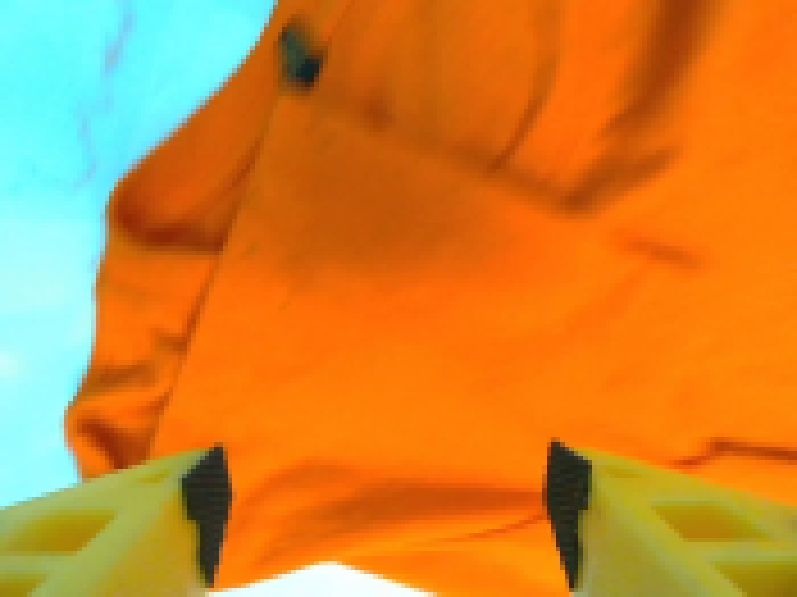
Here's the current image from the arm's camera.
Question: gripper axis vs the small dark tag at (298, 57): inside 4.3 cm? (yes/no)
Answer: No

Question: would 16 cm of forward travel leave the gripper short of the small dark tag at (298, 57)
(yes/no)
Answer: No

